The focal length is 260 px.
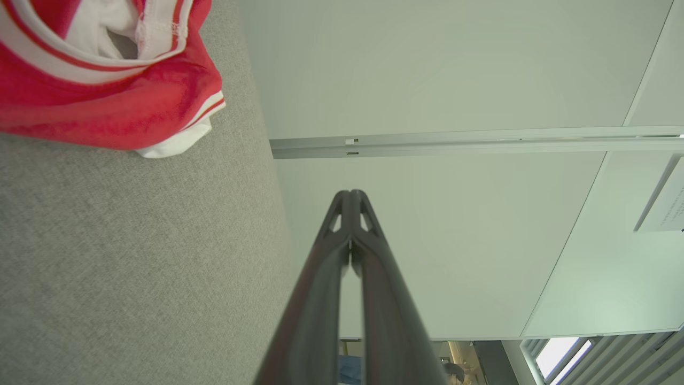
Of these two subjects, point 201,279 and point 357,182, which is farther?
point 357,182

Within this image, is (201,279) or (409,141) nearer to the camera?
(201,279)

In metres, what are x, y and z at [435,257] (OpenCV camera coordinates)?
(0.323, 0.240, 0.904)

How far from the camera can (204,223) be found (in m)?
0.225

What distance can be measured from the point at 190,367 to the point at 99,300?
105 mm

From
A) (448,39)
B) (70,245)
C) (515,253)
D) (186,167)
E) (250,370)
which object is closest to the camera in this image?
(70,245)

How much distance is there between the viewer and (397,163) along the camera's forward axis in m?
0.730

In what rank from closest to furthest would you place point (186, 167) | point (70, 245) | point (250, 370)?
1. point (70, 245)
2. point (186, 167)
3. point (250, 370)

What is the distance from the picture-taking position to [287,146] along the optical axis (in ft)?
2.400

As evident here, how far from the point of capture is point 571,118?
0.628 m

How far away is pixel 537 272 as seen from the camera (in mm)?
922

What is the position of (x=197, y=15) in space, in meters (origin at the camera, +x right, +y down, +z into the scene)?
(-0.092, -0.110, 0.163)

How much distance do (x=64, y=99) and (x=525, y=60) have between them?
74.6 cm

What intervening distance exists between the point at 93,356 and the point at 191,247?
0.088 m

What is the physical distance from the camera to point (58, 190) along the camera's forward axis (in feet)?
0.383

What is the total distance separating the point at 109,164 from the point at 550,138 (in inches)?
33.52

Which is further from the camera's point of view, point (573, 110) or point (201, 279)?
point (573, 110)

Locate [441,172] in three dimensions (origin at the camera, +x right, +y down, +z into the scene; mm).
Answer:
(280, -41, 734)

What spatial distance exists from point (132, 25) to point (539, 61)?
73.1 cm

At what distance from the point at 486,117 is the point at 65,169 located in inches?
28.80

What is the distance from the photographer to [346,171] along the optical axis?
76.4cm

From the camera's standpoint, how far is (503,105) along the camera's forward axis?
2.043 ft

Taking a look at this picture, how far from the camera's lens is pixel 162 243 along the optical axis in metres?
0.179
